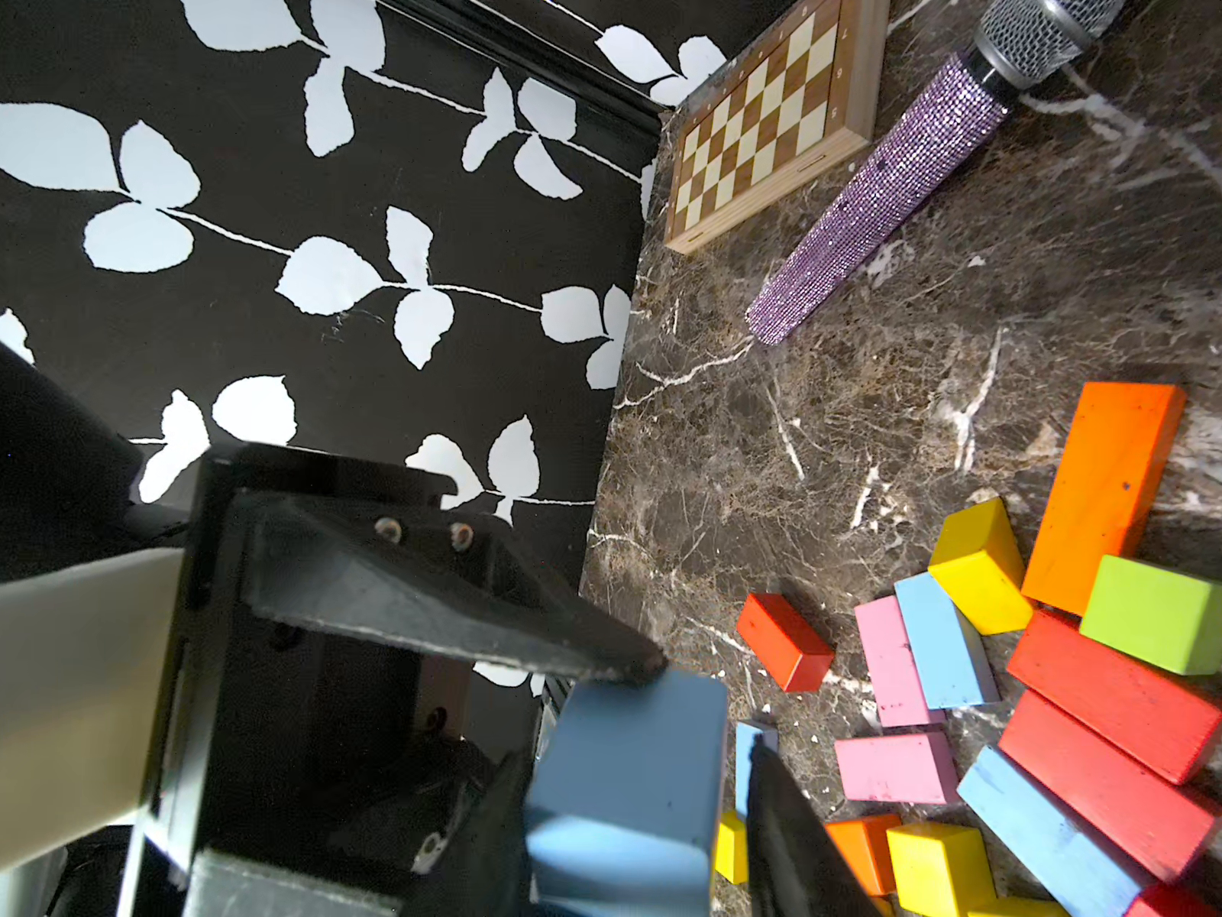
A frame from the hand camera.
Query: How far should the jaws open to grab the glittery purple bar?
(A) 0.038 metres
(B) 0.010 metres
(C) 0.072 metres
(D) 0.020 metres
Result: (A)
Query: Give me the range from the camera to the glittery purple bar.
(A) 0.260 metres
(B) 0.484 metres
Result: (A)
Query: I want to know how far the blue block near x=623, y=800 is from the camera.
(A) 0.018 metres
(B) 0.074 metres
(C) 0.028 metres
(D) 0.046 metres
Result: (B)
